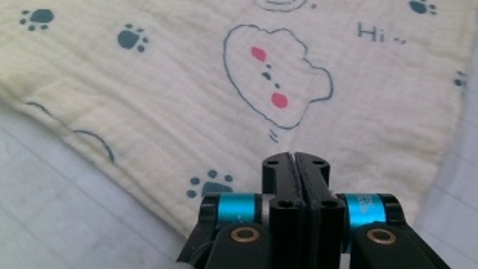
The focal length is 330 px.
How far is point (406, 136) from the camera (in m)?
0.140
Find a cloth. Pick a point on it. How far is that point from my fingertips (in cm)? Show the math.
Where the fingertips would meet: at (288, 188), depth ~ 11.4 cm
Cloth: at (191, 77), depth ~ 14.6 cm
Forward = object depth - fingertip depth = 14.6 - 11.4 = 3.2 cm
Right of the fingertips ~ -4.0 cm
Down from the fingertips ~ -4.6 cm
Straight-line distance = sqrt(forward**2 + right**2 + down**2) = sqrt(3.2**2 + (-4.0)**2 + (-4.6)**2) = 6.9 cm
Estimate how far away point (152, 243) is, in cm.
11.0
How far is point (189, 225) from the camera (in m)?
0.114
